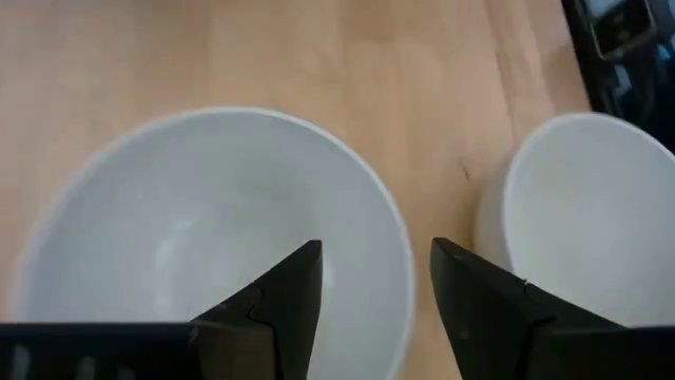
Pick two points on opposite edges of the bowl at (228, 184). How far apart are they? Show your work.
True size ~ 15.6 cm
Edge pixels: (59, 198), (412, 269)
Size in the image = sqrt((412 - 59)**2 + (269 - 198)**2) = 360 px
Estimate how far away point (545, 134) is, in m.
0.198
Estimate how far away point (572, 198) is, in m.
0.233
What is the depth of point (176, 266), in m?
0.190
